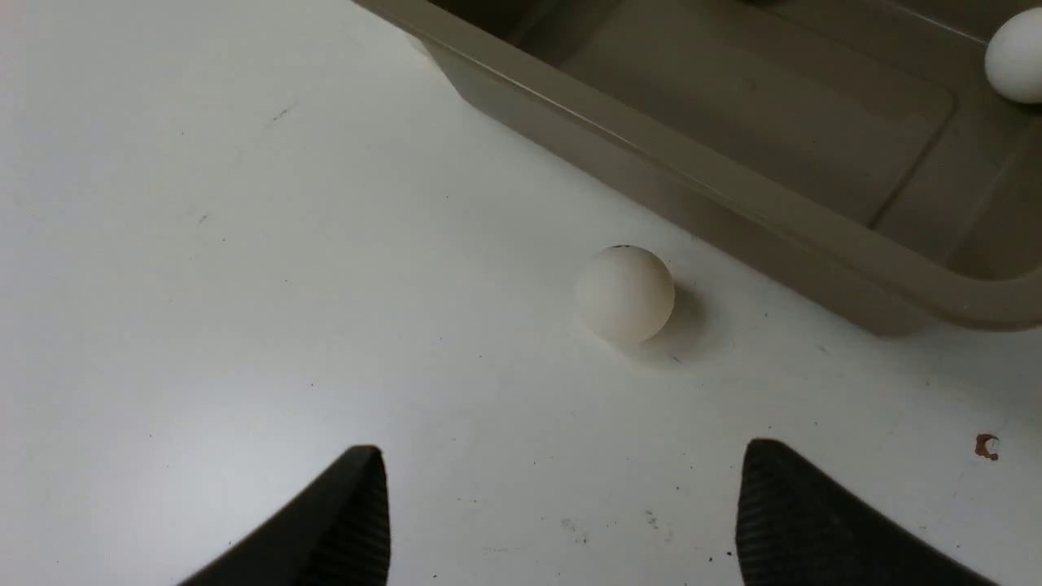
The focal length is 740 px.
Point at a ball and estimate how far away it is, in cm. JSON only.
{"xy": [623, 286], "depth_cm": 28.2}
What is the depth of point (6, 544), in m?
0.304
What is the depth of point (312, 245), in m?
0.353
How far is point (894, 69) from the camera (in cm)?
35.6
